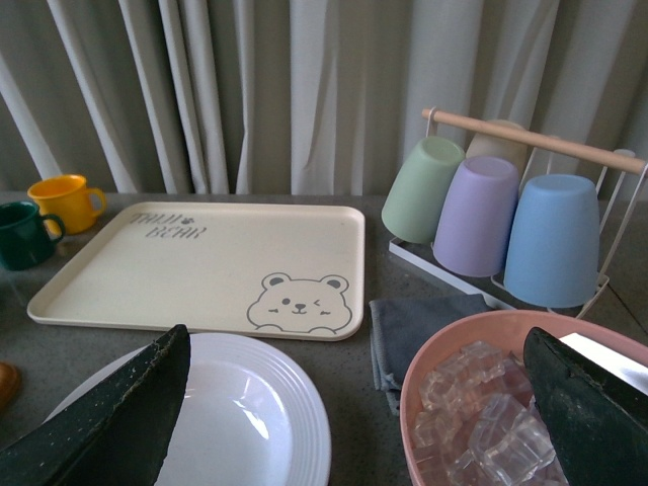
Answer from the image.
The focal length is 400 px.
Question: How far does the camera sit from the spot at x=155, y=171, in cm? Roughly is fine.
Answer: Roughly 71 cm.

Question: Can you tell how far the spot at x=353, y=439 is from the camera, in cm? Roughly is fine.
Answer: Roughly 32 cm.

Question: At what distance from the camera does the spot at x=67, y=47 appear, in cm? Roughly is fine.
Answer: Roughly 56 cm.

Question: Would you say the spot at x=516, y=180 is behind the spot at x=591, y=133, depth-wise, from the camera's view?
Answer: Nope.

